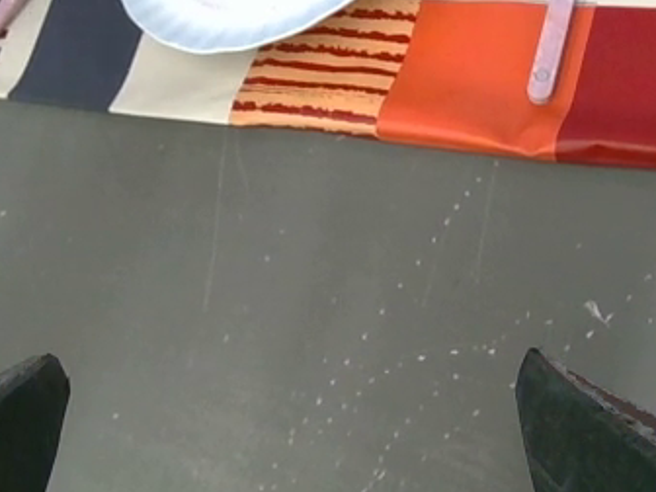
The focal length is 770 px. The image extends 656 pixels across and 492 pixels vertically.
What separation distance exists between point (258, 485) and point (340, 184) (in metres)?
0.159

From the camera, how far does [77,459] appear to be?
1.370 ft

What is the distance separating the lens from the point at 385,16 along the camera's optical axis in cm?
42.3

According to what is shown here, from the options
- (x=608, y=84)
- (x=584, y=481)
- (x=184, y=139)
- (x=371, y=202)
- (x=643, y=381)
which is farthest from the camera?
(x=184, y=139)

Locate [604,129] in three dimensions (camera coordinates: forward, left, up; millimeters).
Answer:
(351, -125, 53)

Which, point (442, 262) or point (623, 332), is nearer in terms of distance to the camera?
point (623, 332)

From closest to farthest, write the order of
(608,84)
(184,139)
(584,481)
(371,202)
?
(584,481)
(608,84)
(371,202)
(184,139)

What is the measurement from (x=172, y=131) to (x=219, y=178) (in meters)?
0.049

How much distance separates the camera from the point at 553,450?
129 mm

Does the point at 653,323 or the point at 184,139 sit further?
the point at 184,139

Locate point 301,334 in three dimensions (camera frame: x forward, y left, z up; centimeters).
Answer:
(39.0, 1.4, -4.5)

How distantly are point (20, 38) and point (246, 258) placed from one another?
0.861ft

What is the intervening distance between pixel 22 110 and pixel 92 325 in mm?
172

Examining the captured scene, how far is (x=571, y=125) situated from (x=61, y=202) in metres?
0.306

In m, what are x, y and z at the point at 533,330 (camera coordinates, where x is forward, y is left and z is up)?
(0.347, -0.093, -0.039)

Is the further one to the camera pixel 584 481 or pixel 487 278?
pixel 487 278

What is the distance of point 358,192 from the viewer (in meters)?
0.402

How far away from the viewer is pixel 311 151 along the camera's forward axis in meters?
0.420

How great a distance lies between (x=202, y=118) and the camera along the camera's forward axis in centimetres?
45.0

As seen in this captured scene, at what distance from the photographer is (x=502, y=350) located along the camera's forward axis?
0.350 metres

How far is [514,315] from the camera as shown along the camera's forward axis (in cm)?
35.3

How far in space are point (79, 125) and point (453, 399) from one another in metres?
0.299

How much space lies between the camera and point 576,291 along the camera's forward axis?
34.5 cm
